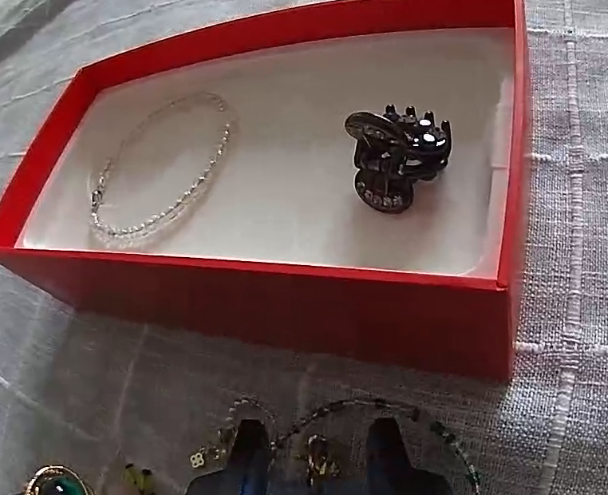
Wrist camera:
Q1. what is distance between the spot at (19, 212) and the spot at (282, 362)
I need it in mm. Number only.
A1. 120

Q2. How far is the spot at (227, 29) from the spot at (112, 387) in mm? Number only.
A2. 136

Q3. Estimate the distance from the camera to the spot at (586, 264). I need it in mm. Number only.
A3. 126

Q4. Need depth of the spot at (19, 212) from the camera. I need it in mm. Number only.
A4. 172

